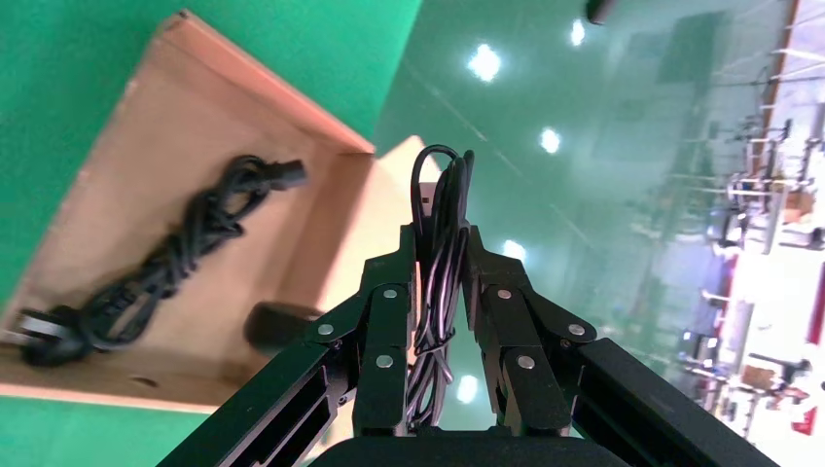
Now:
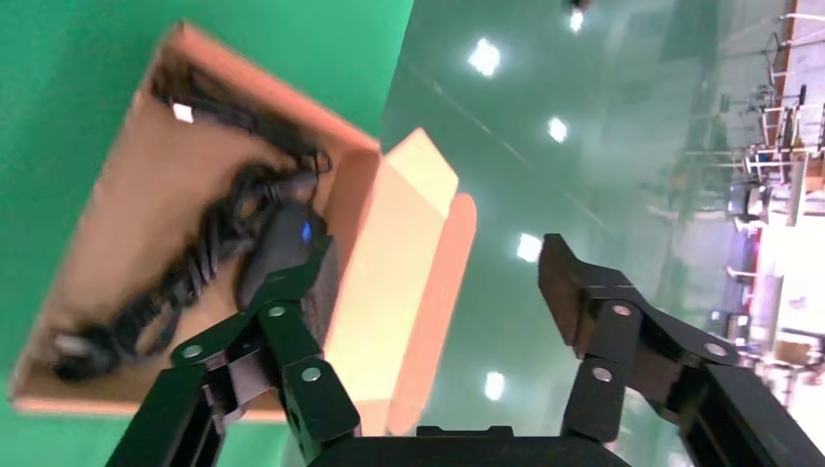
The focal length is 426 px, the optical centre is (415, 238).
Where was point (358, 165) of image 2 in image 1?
[350, 167]
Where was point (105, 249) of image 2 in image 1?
[86, 234]
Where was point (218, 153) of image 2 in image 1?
[209, 145]
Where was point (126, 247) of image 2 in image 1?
[108, 233]
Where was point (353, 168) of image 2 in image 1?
[344, 170]
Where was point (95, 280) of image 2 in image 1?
[73, 265]
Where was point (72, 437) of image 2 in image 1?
[35, 422]
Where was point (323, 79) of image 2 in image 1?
[321, 78]
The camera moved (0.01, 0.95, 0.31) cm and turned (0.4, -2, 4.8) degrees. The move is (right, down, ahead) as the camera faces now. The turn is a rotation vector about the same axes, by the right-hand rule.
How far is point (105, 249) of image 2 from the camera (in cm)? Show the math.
Match in image 1: (86, 234)
Lens distortion: small
Corrected for the turn = (86, 234) rotated by (-0.4, 2, -4.8) degrees = (110, 263)
Parallax in y = 263 - 249 = 14 px
Pixels from centre = 263 - 238 = 25 px
Depth = (focal length * move down - pixels from centre * move ahead) / parallax = (426 * 0.95 - 25 * 0.31) / 14 = (404.7 - 7.75) / 14 = 396.95 / 14 = 28.4 cm
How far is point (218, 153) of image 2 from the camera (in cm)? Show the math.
Match in image 1: (209, 145)
Lens distortion: small
Corrected for the turn = (209, 145) rotated by (-0.4, 2, -4.8) degrees = (221, 166)
Parallax in y = 166 - 153 = 13 px
Pixels from centre = 166 - 238 = -72 px
Depth = (focal length * move down - pixels from centre * move ahead) / parallax = (426 * 0.95 - (-72) * 0.31) / 13 = (404.7 - (-22.32)) / 13 = 427.02 / 13 = 32.8 cm
